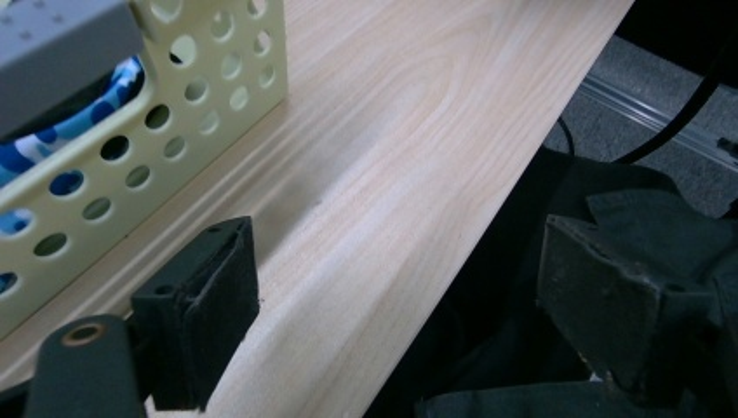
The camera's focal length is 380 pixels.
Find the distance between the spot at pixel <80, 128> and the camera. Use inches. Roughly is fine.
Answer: 5 in.
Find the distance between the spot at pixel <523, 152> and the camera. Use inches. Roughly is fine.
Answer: 7 in.
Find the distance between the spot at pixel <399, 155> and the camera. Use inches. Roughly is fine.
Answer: 6 in.
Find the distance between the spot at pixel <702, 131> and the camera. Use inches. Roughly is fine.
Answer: 48 in.
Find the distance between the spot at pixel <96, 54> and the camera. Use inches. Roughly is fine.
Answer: 3 in.
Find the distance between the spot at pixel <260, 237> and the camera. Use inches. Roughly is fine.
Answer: 5 in.
